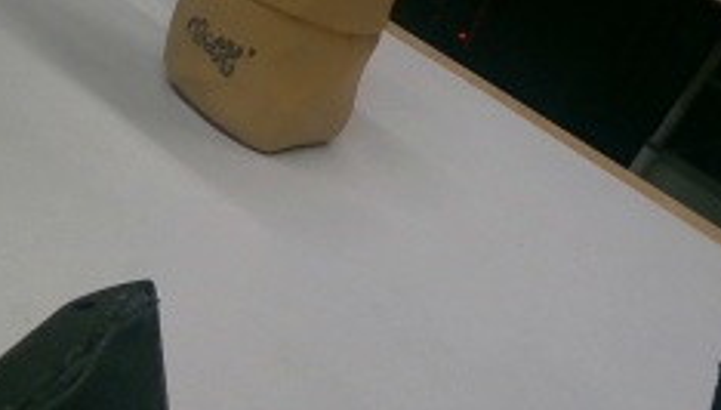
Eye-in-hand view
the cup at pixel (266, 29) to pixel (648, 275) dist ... 21.5 cm.
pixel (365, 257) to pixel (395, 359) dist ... 5.1 cm.
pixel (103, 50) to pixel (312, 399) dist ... 20.4 cm.
